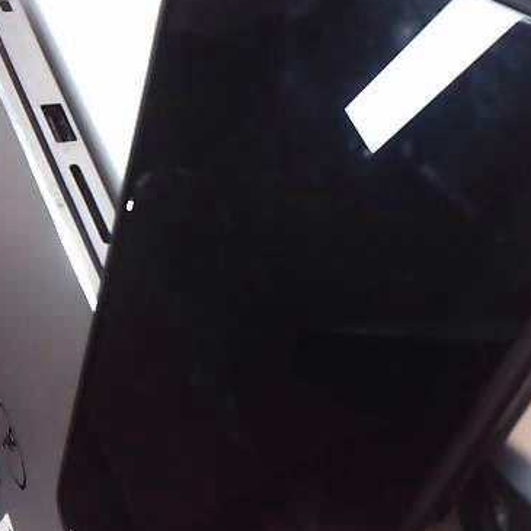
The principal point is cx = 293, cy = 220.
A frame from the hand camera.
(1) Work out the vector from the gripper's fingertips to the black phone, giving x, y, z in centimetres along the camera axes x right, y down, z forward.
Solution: (2.2, -4.5, -1.4)
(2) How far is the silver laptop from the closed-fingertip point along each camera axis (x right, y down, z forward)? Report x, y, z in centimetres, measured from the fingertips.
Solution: (-6.7, -4.2, 9.0)
